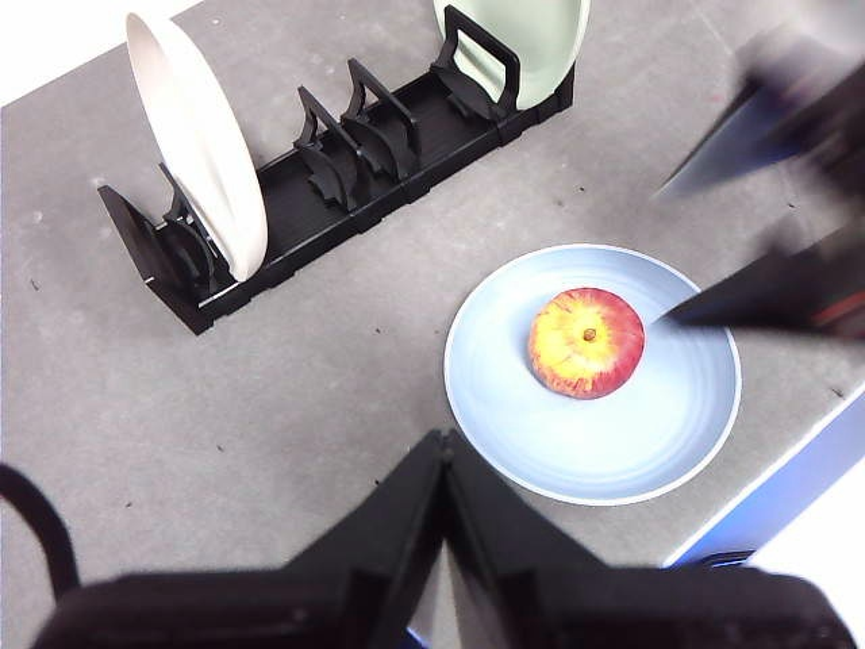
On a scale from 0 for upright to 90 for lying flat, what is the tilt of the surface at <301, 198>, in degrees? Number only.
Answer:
90
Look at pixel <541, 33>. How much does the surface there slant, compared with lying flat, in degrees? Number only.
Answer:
74
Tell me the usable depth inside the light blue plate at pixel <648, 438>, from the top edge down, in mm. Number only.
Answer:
16
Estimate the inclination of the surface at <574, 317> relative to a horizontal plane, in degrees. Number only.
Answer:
6
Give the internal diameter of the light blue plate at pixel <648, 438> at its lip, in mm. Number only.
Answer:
187
